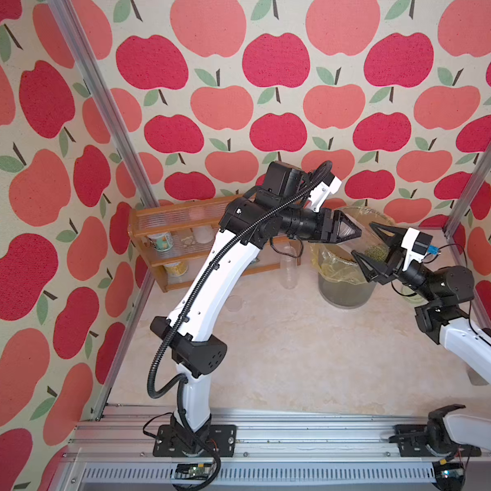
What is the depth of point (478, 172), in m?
1.035
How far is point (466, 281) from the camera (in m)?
0.553
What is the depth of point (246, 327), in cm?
95.6
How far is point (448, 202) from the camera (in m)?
1.177
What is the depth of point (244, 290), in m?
1.051
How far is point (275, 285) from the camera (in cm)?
106.0
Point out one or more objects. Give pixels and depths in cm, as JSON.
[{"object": "green white cup", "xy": [164, 242], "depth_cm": 92.9}, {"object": "metal mesh trash bin", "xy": [338, 294], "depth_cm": 100.0}]
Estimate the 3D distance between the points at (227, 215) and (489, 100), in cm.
88.9
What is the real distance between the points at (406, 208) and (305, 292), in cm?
54.5
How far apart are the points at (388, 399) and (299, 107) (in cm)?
88.7
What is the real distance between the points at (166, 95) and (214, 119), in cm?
14.7
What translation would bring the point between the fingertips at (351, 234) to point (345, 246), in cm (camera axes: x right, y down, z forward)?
-1.3, 2.7, -0.1
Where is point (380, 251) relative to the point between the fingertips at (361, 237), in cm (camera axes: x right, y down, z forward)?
4.7, 2.9, 2.0
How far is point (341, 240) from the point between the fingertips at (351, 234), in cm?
7.3
